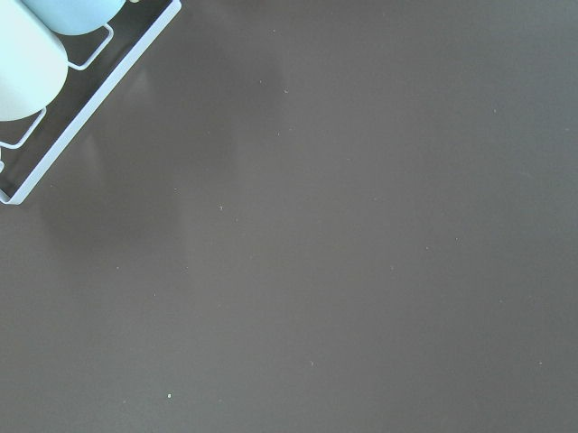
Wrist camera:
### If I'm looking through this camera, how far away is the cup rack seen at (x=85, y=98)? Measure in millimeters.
355 millimeters.

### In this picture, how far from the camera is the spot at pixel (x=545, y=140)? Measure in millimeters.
334 millimeters.

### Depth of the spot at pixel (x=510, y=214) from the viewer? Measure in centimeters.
33.5 centimeters.

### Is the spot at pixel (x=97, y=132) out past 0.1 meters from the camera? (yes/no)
Yes.

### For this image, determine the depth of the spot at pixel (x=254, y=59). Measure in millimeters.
349 millimeters.

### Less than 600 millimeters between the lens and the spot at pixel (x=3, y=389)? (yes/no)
Yes.

